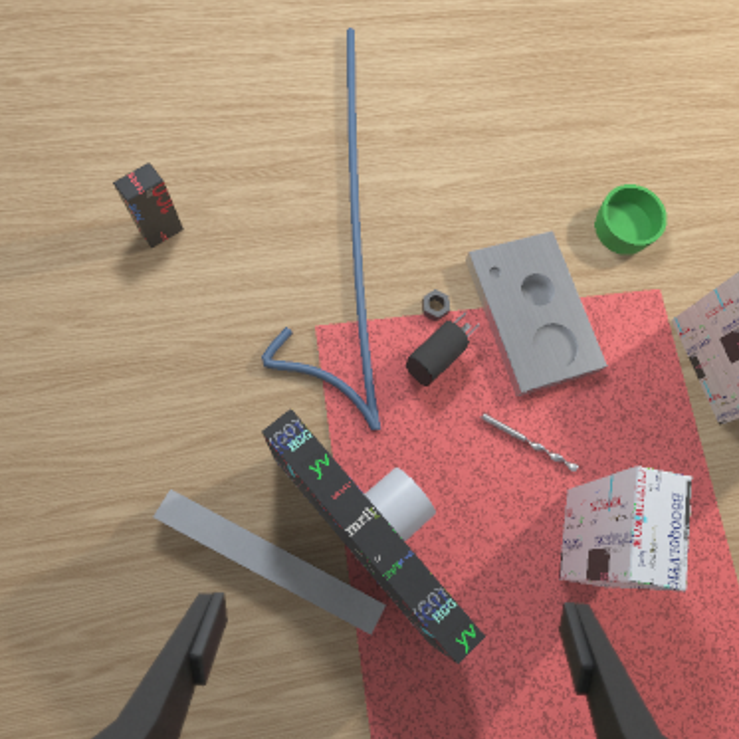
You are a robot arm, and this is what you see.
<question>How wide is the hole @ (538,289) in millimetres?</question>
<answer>26 millimeters</answer>
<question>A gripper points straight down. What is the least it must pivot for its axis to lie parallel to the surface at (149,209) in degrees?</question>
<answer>0 deg</answer>
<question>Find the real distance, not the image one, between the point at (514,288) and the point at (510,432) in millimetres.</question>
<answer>109 millimeters</answer>
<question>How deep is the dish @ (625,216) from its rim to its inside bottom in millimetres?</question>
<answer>17 millimeters</answer>
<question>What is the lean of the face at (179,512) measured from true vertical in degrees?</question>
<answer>90 deg</answer>
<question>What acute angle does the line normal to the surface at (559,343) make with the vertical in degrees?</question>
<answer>1 deg</answer>
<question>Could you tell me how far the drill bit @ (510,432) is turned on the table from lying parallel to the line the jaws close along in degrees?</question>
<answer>27 deg</answer>
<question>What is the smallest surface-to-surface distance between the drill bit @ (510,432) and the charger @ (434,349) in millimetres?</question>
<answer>42 millimeters</answer>
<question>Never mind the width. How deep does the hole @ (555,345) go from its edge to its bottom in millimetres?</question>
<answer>4 millimeters</answer>
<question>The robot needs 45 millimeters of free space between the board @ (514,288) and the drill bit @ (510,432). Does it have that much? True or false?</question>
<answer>false</answer>
